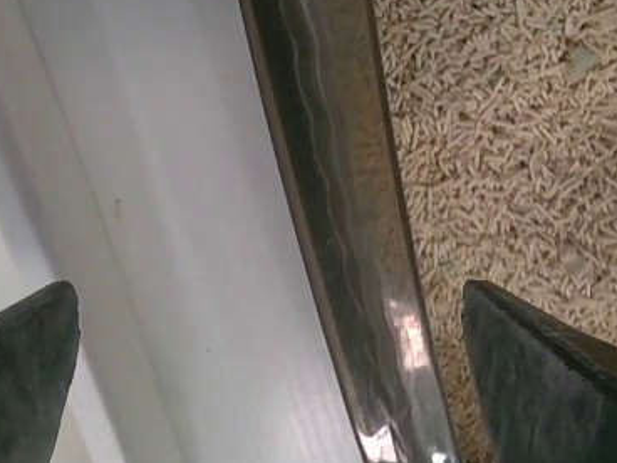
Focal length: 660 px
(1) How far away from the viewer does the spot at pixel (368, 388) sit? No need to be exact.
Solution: 18 cm.
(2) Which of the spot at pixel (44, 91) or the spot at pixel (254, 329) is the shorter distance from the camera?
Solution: The spot at pixel (44, 91).
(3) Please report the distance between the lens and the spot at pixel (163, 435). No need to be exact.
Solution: 25 cm.
